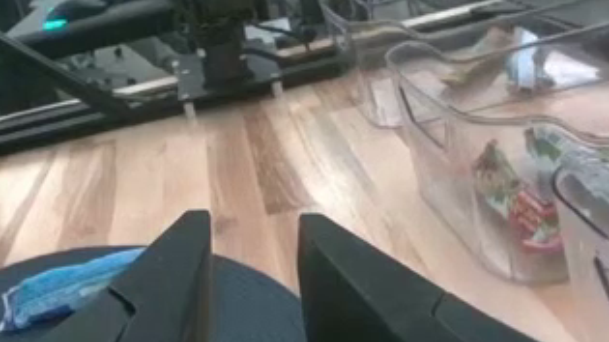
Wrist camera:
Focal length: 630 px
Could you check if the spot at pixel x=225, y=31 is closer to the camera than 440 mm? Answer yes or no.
no
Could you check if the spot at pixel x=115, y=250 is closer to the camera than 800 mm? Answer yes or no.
yes
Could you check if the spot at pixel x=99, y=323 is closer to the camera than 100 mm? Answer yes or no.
yes
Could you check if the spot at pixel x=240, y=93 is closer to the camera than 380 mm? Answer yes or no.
no
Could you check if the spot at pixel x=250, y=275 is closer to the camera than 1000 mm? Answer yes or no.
yes
